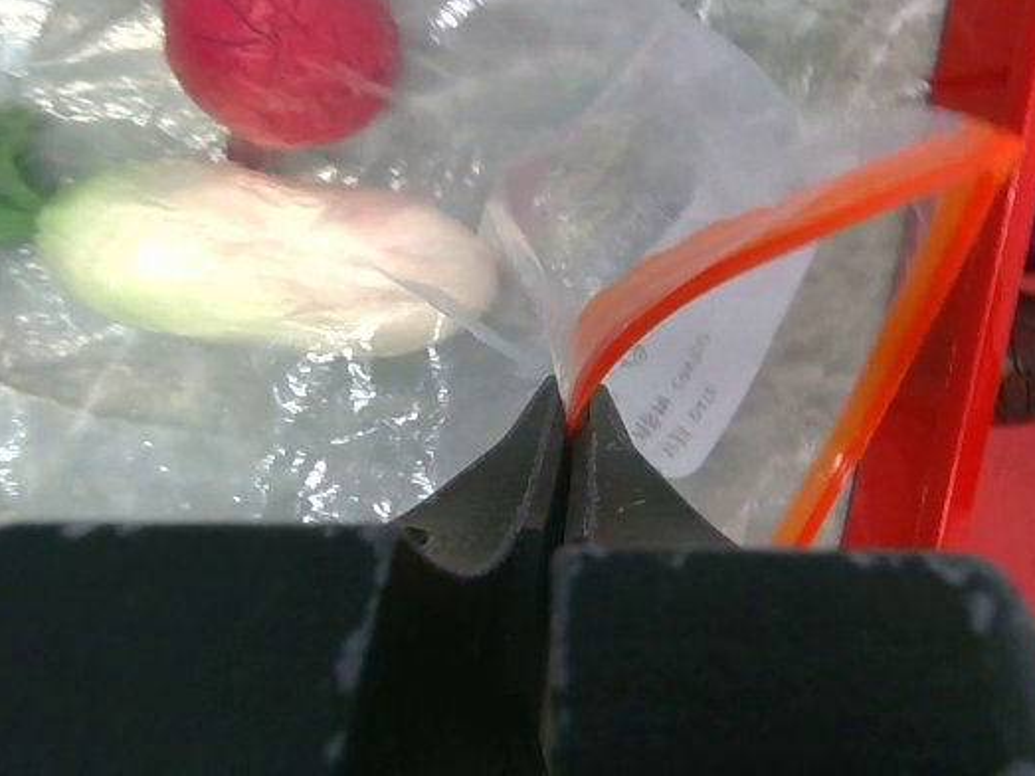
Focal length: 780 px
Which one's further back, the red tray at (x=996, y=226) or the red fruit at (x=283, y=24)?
The red tray is further.

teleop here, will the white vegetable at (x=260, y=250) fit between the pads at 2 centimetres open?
No

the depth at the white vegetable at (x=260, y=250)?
It's roughly 23.8 centimetres from the lens.

